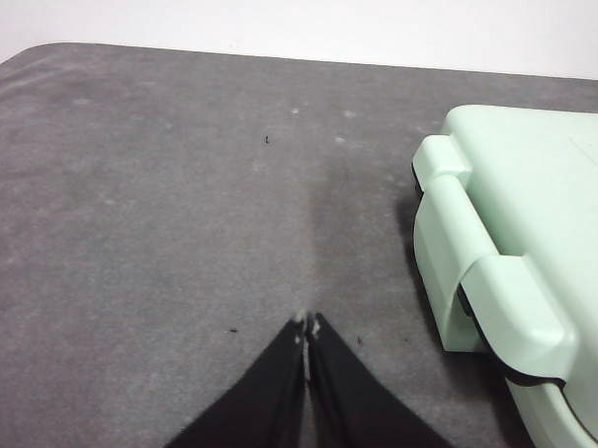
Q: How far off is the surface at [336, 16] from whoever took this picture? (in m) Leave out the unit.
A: 0.633
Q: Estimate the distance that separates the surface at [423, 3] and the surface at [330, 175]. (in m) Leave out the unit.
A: 0.370
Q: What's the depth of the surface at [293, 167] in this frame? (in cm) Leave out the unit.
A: 41.3
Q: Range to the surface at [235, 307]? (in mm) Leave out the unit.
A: 273
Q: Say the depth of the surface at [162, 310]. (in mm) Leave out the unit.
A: 267
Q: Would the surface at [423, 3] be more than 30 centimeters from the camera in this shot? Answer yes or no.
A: Yes
